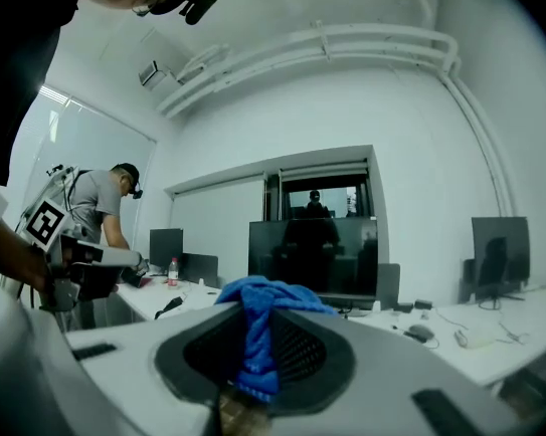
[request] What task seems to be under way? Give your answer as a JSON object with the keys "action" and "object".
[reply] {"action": "holding or moving with a gripper", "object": "blue cloth"}
[request] Is the monitor at (314, 253) farther from the camera than the surface at (302, 208)? True or false?
[reply] False
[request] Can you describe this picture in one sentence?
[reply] A gripper holds a bunched-up blue cloth in a white room with desks and monitors, while a person in a cap stands working at a table on the left.
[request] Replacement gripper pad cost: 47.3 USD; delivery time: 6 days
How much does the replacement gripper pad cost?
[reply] 47.3 USD
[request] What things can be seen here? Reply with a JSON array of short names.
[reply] ["blue cloth", "black gripper jaws", "monitors", "white tables", "person in a cap", "bottle with a red cap", "cables", "window", "white pipes", "black-and-white square marker"]
